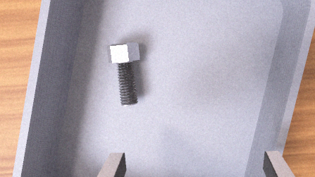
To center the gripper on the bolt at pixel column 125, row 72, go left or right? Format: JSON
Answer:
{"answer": "left"}
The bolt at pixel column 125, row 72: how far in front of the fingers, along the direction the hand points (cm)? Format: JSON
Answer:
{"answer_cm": 4.9}
